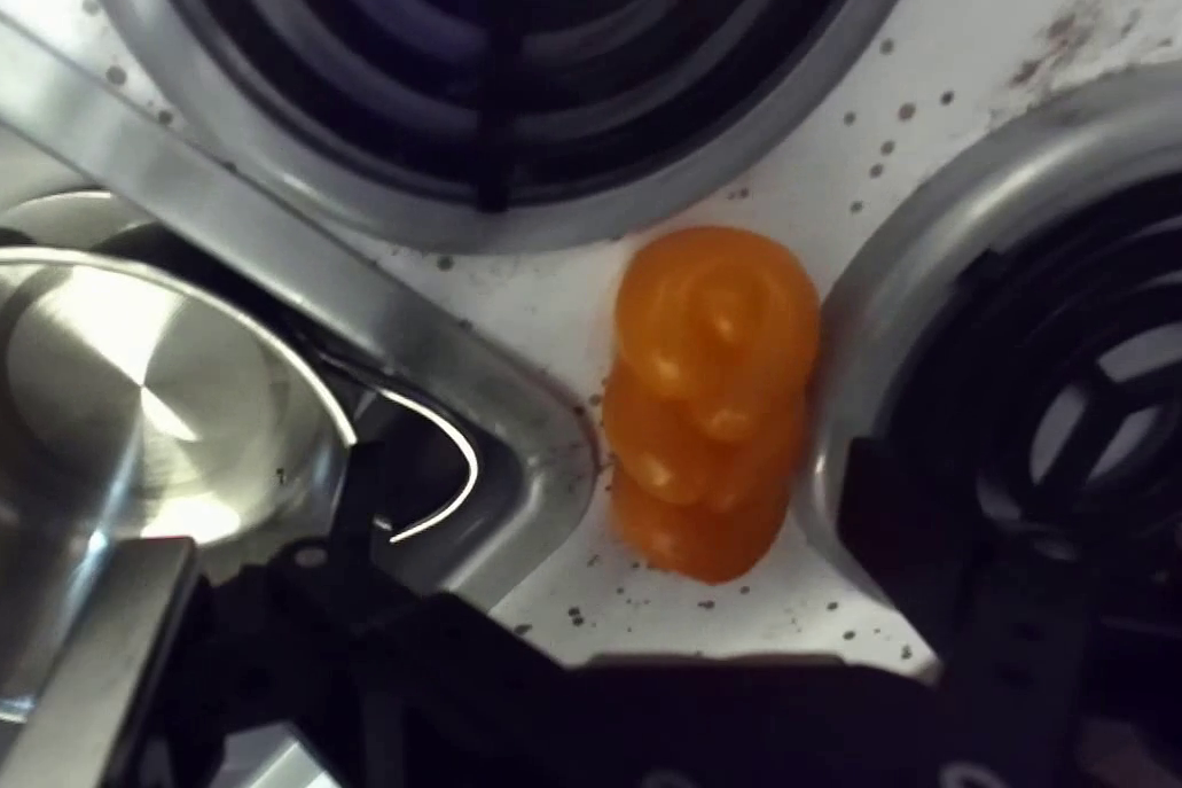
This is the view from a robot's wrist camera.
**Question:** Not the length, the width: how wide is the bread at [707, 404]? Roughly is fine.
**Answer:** 4 cm.

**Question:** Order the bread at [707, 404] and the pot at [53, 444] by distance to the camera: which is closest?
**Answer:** The bread.

